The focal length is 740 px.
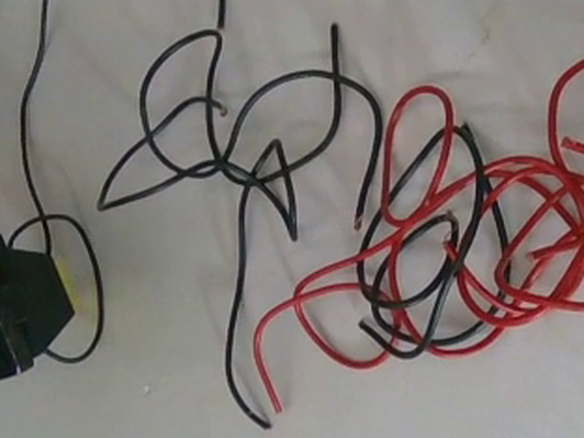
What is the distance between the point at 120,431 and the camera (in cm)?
43.1

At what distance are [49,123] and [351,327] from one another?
0.263 meters

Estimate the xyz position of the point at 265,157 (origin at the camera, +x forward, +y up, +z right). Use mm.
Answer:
(374, 30, -12)

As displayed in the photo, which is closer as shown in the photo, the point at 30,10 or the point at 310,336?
the point at 310,336

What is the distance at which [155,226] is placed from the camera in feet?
1.388

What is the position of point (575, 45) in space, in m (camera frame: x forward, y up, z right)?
(0.285, 0.068, 0.112)

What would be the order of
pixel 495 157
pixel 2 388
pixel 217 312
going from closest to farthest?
pixel 495 157
pixel 217 312
pixel 2 388

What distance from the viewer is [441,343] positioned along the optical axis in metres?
0.307

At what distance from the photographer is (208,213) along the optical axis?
1.310ft

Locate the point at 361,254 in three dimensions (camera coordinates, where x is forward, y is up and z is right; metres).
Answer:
(0.322, -0.016, 0.031)

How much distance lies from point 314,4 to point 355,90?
0.169ft

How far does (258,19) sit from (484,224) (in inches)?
6.53

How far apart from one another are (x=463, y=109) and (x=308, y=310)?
120mm

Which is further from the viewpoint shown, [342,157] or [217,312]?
[217,312]

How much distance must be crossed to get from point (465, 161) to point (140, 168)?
203 mm

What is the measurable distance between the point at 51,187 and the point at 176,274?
12.7 centimetres

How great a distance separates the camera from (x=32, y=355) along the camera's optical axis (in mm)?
379

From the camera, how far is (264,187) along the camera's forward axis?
371 millimetres

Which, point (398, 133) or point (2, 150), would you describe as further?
point (2, 150)

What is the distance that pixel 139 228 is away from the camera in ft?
1.417

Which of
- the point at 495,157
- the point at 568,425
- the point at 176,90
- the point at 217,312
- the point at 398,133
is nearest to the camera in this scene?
the point at 568,425

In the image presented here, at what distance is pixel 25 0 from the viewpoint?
516mm

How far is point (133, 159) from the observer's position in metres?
0.439
